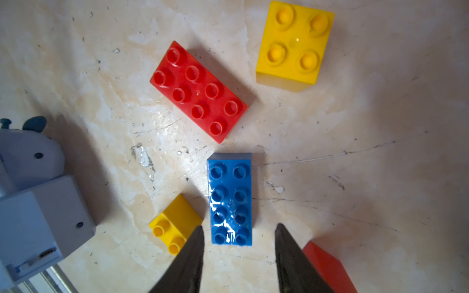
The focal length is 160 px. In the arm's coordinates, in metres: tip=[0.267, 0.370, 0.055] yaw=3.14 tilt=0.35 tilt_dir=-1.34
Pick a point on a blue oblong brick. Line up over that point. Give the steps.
Blue oblong brick: pixel (230, 201)
Where the gripper would land: (239, 214)
Error right in the picture: about -0.008 m
Error up in the picture: about 0.008 m
Picture right, in the arm's axes = (cos(yaw), sin(yaw)) = (cos(3.14), sin(3.14)) = (-1.000, 0.002)
Picture up, in the arm's axes = (-sin(yaw), cos(yaw)) = (-0.002, -1.000)
Move = error right * picture right + error up * picture up = -0.008 * (-1.000, 0.002) + 0.008 * (-0.002, -1.000) = (0.008, -0.008) m
New position = tip + move = (0.267, 0.370) + (0.008, -0.008) = (0.275, 0.362) m
Distance to move = sqrt(0.008^2 + (-0.008)^2) = 0.011 m
Lined up to begin with (within 0.02 m)? 0.011 < 0.02, so yes
